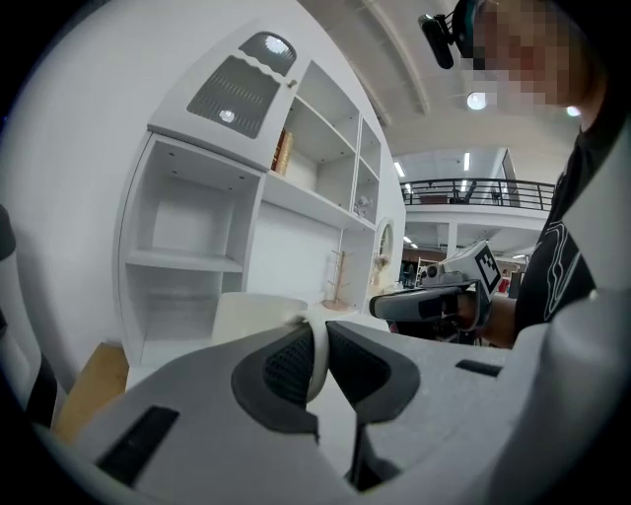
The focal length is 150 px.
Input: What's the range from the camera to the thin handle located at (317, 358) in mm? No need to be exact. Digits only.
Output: 91
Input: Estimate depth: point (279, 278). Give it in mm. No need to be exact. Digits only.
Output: 693
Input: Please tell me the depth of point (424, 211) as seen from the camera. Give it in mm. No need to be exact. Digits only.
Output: 3687
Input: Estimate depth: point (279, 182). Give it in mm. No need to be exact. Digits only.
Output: 402
